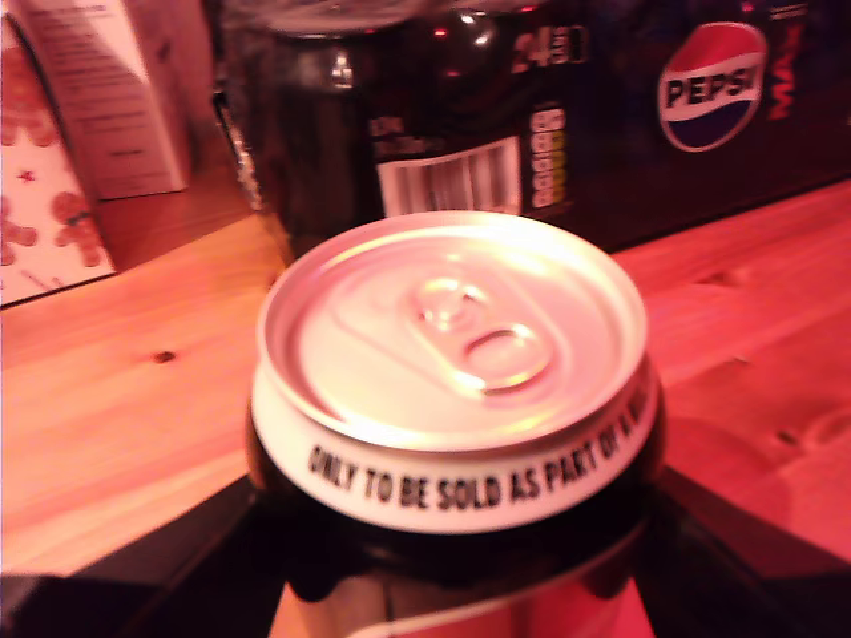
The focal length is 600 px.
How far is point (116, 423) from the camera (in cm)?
23.1
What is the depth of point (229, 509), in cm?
9.9
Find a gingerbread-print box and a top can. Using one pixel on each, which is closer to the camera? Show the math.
Gingerbread-print box: at (55, 251), depth ≈ 29.2 cm
Top can: at (435, 331), depth ≈ 8.1 cm
Comparison: 8.1 < 29.2
Closer to the camera: top can
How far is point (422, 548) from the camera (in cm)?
6.9
